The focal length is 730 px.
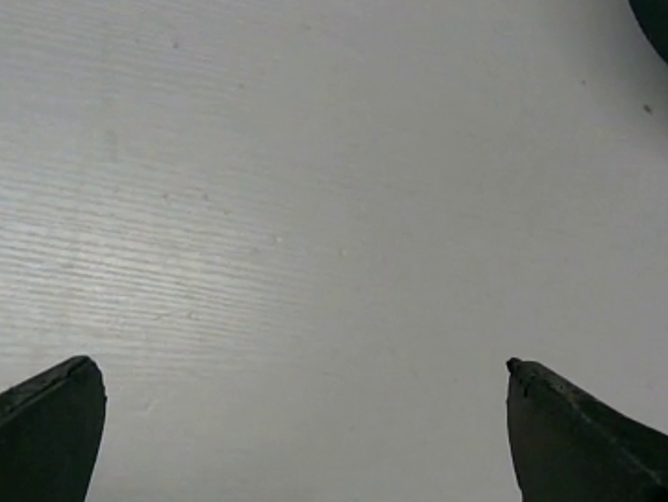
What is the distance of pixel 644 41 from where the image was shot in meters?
0.491

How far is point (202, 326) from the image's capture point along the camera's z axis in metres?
0.323

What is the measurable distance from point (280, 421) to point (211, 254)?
8.2 centimetres

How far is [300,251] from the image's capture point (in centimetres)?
35.1

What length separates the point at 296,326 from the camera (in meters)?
0.342

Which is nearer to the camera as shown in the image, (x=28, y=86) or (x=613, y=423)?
(x=613, y=423)

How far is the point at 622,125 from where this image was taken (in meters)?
0.467

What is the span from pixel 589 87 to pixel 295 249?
23.2 centimetres

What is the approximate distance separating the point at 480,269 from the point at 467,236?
1.9 cm

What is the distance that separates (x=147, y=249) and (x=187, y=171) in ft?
0.136

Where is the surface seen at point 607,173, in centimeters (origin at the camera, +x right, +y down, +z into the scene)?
(16.9, -4.8, 45.3)

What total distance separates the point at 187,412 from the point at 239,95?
15.1 cm

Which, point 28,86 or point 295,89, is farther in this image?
point 295,89

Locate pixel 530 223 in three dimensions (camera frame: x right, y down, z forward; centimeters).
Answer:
(11.2, -1.6, 41.7)

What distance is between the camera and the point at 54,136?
31.1cm

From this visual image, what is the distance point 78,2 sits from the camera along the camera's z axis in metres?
0.327

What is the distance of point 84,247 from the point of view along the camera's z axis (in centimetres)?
30.7

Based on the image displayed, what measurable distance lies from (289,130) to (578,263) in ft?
0.624

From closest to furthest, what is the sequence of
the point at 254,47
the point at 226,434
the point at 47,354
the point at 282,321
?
the point at 47,354, the point at 226,434, the point at 282,321, the point at 254,47

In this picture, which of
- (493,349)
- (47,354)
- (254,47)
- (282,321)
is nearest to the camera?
(47,354)

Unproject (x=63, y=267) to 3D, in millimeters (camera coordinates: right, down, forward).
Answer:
(-113, 7, 302)

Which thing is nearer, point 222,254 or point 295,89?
point 222,254

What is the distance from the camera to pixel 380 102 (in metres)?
0.388
